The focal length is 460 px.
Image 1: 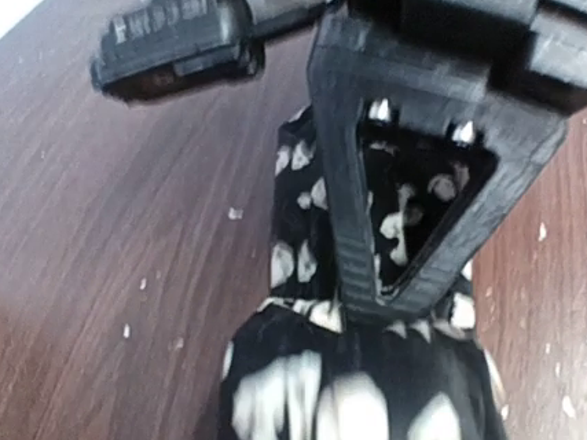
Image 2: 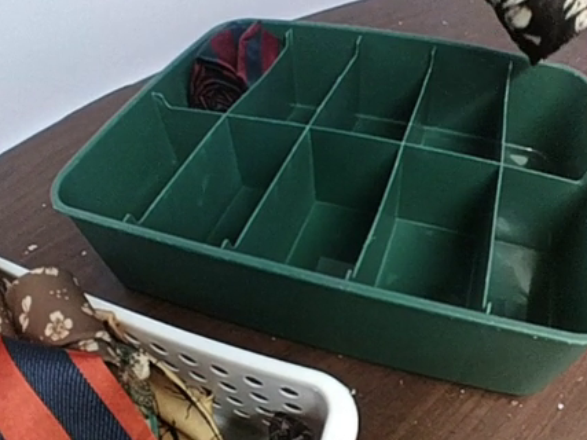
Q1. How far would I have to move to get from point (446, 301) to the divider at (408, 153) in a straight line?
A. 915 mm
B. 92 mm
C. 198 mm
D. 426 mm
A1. B

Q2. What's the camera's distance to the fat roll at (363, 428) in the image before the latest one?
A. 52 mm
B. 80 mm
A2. B

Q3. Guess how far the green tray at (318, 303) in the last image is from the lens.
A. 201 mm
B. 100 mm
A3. A

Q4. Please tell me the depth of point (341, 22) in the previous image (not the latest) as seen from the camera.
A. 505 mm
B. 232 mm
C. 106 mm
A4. C

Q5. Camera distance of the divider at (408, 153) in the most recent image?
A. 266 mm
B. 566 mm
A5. A

